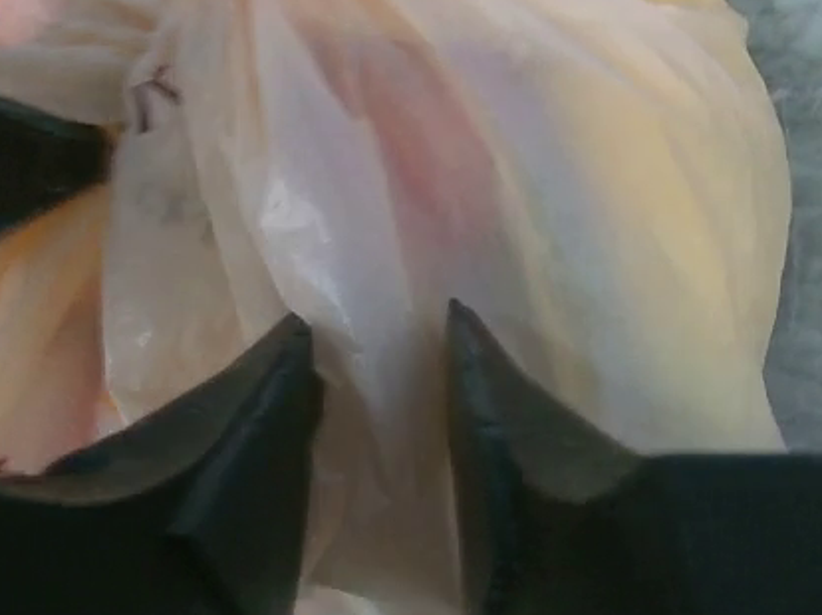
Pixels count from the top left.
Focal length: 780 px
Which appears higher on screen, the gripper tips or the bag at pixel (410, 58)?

The bag at pixel (410, 58).

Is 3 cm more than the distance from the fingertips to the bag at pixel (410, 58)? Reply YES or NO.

NO.

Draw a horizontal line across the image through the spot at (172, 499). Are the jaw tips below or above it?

Above.

